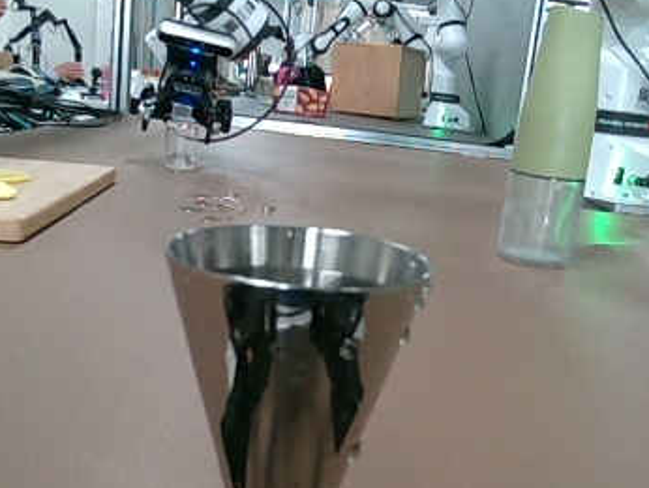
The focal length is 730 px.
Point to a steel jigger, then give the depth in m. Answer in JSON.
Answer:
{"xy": [286, 410], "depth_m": 0.117}

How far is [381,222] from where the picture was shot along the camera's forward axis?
0.81 m

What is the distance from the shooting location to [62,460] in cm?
26.7

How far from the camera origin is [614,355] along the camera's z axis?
44.7 centimetres

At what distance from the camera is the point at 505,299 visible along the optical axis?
0.55 m

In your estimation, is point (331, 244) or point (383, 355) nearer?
point (383, 355)

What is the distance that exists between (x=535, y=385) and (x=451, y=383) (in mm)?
48

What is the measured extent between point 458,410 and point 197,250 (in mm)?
239

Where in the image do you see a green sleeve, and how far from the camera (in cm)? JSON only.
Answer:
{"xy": [550, 137], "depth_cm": 65.4}

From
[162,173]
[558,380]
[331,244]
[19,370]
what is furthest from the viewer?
[162,173]

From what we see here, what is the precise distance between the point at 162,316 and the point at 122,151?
82.0 centimetres

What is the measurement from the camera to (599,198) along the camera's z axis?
114.0 centimetres

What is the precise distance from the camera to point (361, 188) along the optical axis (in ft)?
3.45

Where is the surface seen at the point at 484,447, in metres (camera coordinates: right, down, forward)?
(0.070, 0.089, 0.311)

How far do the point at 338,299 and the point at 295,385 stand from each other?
0.02 m

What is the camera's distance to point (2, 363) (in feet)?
1.13

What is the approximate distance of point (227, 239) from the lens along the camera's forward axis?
14.5cm

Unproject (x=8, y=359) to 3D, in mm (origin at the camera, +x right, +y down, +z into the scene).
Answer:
(-152, 56, 350)

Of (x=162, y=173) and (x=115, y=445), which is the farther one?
(x=162, y=173)
